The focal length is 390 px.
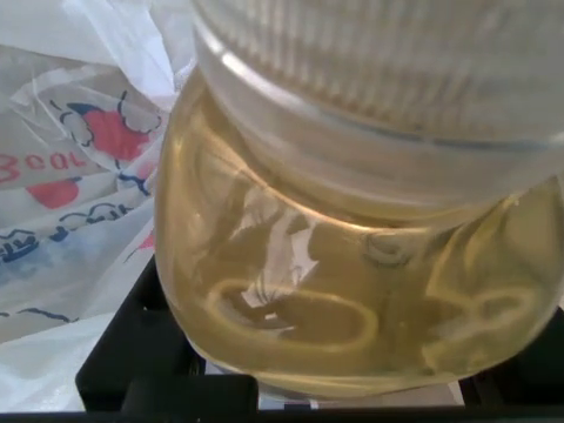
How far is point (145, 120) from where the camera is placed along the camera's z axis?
27.3 cm

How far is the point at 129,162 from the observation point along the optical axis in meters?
0.262

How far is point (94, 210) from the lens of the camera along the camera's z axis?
245 millimetres

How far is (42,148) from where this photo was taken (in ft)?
0.781

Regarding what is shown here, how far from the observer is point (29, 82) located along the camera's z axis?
0.772 feet

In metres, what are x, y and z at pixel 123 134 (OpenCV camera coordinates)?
(-0.109, -0.053, 0.264)

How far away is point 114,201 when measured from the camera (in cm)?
25.0

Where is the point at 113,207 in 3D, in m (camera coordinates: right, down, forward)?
(-0.110, -0.003, 0.249)

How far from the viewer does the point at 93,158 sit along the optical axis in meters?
0.251

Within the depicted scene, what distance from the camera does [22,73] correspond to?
0.233 m
